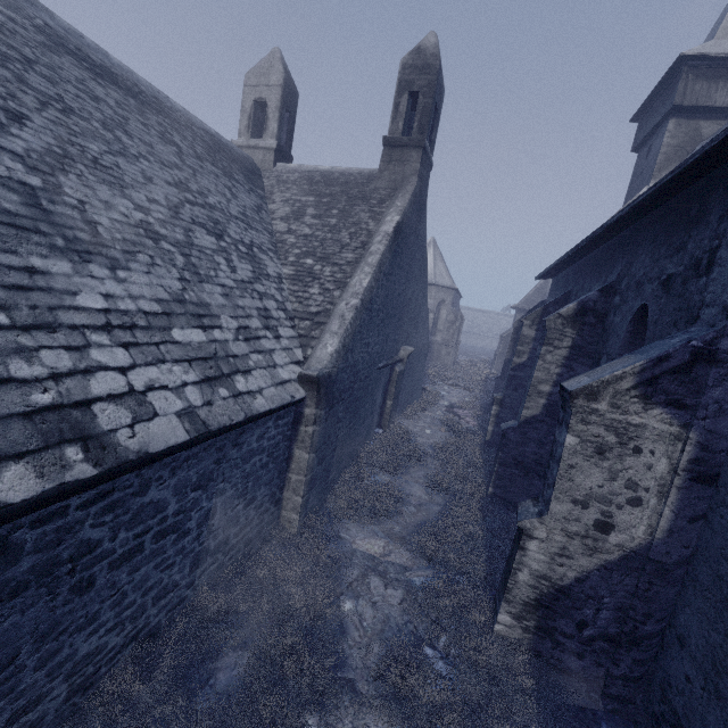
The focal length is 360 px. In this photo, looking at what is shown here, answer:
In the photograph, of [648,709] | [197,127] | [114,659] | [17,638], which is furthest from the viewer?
[197,127]

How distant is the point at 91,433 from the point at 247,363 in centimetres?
257

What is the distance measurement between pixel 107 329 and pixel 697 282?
23.2 feet

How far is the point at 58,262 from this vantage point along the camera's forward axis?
381 centimetres

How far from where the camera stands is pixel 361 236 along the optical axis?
976 cm

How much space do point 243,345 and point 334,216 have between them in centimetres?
634

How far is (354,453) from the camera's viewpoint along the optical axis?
10.1 m

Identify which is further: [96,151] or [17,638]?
[96,151]

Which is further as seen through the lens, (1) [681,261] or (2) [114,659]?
(1) [681,261]

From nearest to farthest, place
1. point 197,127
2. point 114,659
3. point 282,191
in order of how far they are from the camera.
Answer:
point 114,659
point 197,127
point 282,191

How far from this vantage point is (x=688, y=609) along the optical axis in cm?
408

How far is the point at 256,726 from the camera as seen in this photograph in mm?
3752

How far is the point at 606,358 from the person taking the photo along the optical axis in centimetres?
728

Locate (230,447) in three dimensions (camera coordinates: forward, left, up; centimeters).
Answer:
(489, 179, -112)

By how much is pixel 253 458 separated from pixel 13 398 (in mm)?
3150

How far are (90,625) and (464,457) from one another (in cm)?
1021

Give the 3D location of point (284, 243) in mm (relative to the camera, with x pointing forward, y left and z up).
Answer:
(9836, 2136, 3243)

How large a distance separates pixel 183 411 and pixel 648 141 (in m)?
21.2

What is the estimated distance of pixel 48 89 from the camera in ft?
18.2

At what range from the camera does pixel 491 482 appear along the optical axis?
29.8 feet

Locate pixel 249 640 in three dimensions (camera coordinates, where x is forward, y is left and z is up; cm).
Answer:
(475, 149, -362)

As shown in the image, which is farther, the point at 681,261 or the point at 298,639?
the point at 681,261

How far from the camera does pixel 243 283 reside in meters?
6.94
